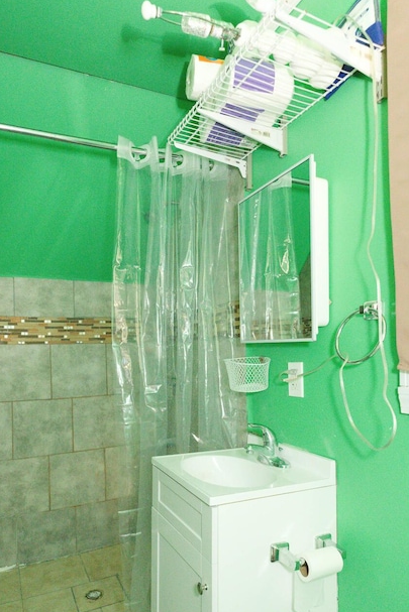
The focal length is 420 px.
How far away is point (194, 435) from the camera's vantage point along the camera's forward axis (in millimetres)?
1817

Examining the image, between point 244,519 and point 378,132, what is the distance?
4.04 feet

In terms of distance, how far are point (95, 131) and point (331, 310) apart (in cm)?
146

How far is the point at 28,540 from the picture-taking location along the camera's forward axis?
2.46 metres

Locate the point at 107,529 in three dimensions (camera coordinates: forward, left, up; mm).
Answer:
(2681, 662, -1534)

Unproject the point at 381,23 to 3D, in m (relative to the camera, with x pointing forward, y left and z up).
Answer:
(1.30, -0.50, 0.80)

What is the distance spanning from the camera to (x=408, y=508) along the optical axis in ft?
3.73

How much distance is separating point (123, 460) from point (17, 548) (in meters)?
1.42

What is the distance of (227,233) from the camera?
76.4 inches

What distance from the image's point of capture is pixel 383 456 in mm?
1233

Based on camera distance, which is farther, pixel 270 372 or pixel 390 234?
pixel 270 372

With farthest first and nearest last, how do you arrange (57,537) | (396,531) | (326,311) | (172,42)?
(57,537) > (172,42) > (326,311) > (396,531)

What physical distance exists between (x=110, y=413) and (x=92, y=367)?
13.6 inches

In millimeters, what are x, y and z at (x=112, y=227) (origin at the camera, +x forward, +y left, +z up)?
(2522, 548, 452)

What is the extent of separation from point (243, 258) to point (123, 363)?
694mm

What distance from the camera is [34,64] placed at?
74.1 inches

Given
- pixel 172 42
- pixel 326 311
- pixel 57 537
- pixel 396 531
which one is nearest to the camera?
pixel 396 531

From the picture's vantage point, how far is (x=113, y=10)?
164 centimetres

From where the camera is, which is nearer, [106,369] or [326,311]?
[326,311]

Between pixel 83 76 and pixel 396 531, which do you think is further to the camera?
pixel 83 76

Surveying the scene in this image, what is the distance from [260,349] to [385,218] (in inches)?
32.2

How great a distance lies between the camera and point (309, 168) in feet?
4.94

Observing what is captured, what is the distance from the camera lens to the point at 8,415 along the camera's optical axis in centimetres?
251
